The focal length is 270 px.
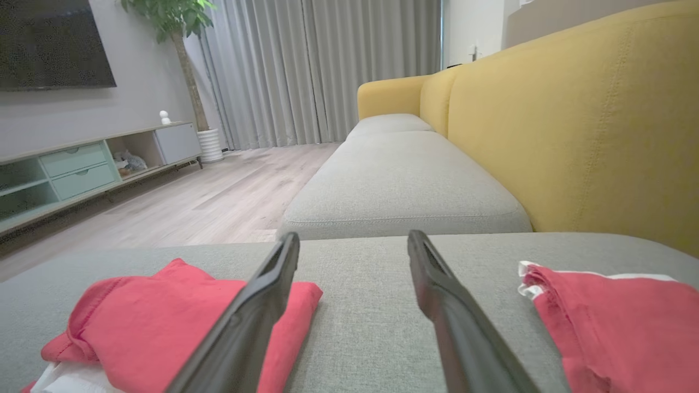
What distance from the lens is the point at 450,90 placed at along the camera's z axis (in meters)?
1.394

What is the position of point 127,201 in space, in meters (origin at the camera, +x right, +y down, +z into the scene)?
(-1.725, -0.128, 2.043)

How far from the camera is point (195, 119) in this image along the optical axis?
313.1 cm

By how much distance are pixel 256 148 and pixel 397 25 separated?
7.649 ft

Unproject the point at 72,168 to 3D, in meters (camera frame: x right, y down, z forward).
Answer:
(-1.797, -0.323, 1.666)

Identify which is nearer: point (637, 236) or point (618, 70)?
point (618, 70)

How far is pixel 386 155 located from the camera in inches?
36.74

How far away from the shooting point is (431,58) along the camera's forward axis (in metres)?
3.099

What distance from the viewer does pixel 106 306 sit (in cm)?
23.6

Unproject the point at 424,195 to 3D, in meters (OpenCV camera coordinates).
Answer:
(0.166, -0.051, 0.595)

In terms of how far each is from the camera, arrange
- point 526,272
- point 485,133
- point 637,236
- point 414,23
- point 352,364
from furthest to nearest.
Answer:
point 414,23
point 485,133
point 637,236
point 526,272
point 352,364

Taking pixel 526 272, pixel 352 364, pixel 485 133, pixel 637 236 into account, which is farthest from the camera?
pixel 485 133

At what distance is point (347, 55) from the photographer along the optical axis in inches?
125.85

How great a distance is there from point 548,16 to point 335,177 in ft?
3.524

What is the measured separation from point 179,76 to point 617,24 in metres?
3.727

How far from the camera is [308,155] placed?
9.590 ft

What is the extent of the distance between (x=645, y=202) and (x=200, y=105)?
3623 millimetres

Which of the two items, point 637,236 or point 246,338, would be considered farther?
point 637,236

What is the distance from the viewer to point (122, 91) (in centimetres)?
231.4

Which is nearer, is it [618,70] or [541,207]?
[618,70]

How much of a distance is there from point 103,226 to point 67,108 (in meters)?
1.078

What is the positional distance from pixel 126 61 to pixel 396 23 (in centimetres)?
275.6

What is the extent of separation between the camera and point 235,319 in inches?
2.72
